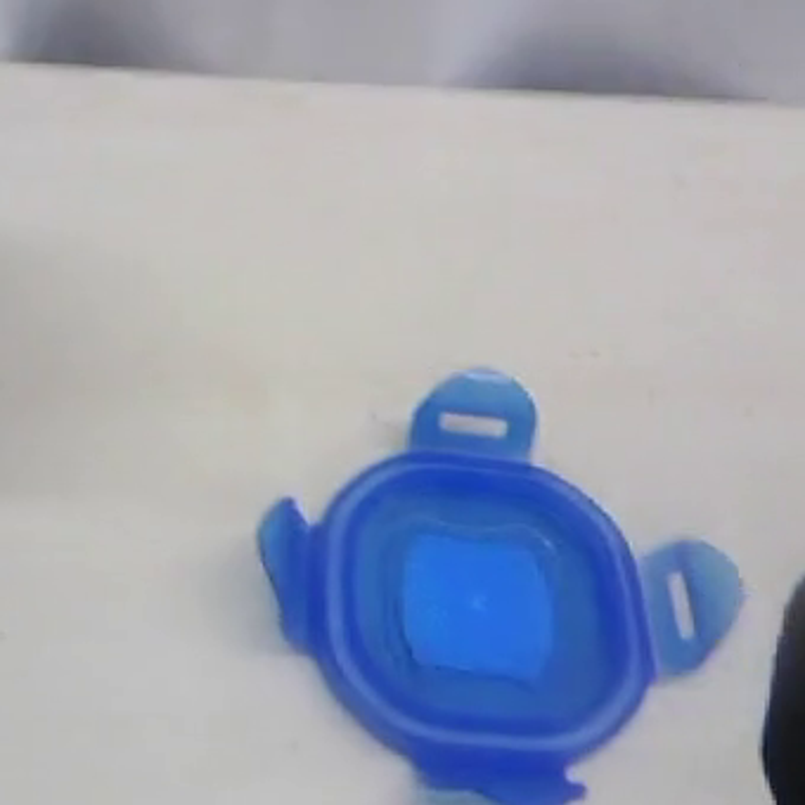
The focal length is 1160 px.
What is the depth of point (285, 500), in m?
0.277
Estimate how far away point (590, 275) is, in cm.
36.8
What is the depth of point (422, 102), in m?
0.412
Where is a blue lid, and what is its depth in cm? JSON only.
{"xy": [467, 597], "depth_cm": 28.2}
